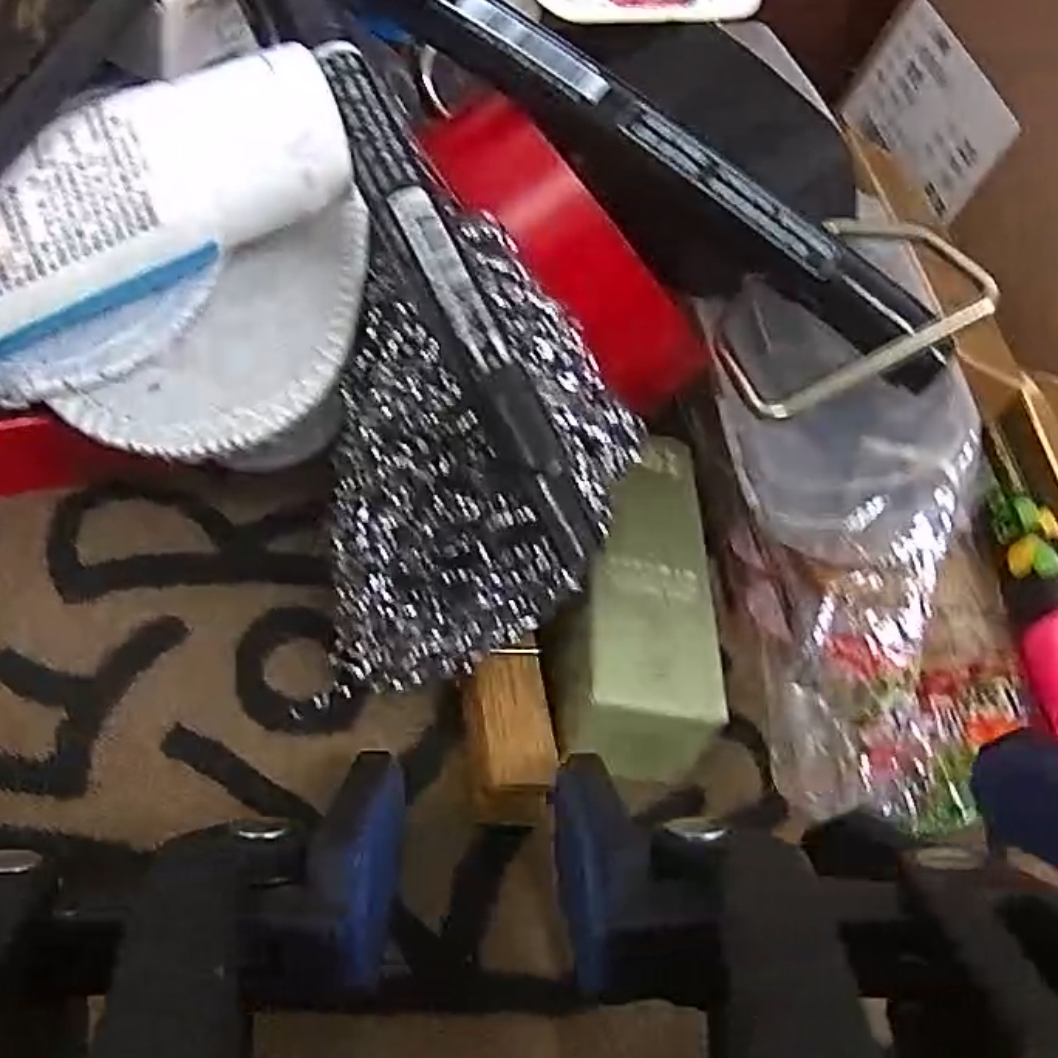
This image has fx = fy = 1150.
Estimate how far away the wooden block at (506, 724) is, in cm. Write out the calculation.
True size: about 2.7 cm
Endpoints: (493, 655), (525, 825)
Size in pixels = sqrt((525 - 493)^2 + (825 - 655)^2) = 173 px
Distance = focal length * true size / size in pixels = 1150 * 2.7 / 173 = 17.9 cm
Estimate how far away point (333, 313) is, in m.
0.177
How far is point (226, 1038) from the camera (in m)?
0.067
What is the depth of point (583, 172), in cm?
20.1
